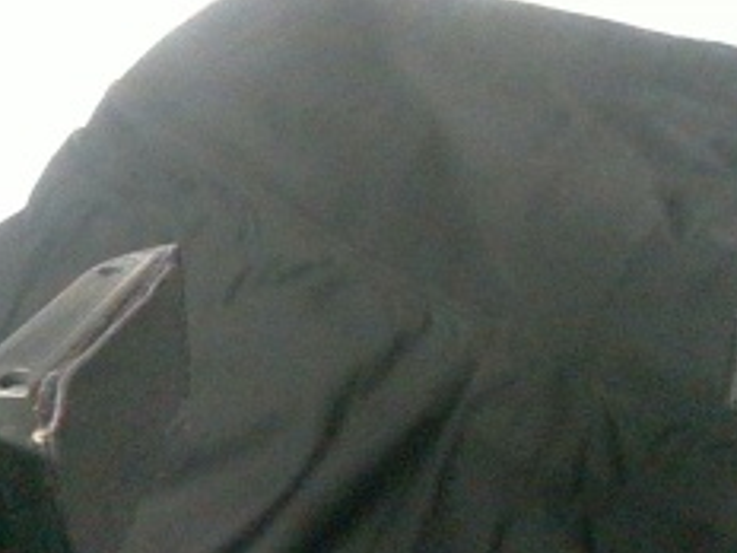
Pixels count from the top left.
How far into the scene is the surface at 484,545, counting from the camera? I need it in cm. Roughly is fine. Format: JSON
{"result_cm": 16}

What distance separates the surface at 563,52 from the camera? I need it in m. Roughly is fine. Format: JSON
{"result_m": 0.23}

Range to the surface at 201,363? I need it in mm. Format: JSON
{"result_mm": 199}

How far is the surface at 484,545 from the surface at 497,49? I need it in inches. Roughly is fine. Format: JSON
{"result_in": 6}

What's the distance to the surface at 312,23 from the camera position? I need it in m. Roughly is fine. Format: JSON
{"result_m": 0.26}

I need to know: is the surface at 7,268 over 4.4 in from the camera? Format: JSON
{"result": true}

